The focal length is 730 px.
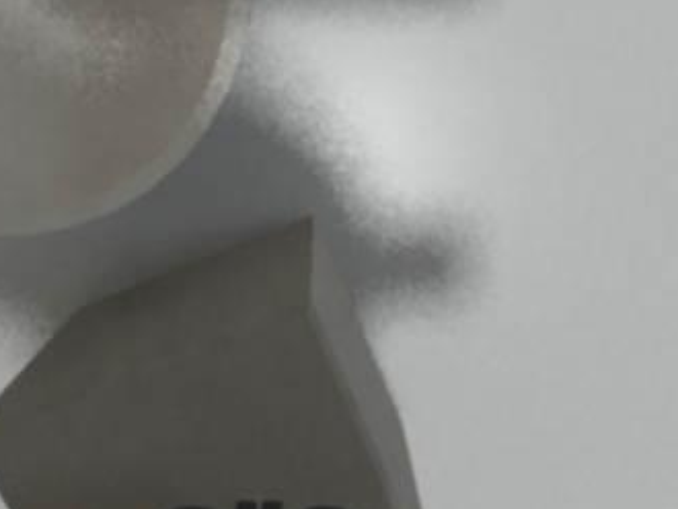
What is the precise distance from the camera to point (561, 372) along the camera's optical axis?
15.3 centimetres

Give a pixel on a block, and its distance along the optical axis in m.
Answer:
(204,423), 0.098 m

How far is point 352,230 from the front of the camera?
14.3 centimetres

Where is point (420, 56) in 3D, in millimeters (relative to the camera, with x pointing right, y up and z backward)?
(15, 37, -134)

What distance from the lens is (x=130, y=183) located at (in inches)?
4.46

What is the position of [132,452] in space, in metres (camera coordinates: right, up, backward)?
(-0.028, -0.027, -0.099)

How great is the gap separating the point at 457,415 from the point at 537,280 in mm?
34

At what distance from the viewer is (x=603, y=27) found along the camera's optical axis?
13.4 centimetres

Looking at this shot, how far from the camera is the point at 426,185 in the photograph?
0.463 ft

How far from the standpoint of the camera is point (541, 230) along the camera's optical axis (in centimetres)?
14.4

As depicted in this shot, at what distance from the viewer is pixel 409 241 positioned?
144 mm

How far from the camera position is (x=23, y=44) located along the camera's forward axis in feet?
0.420
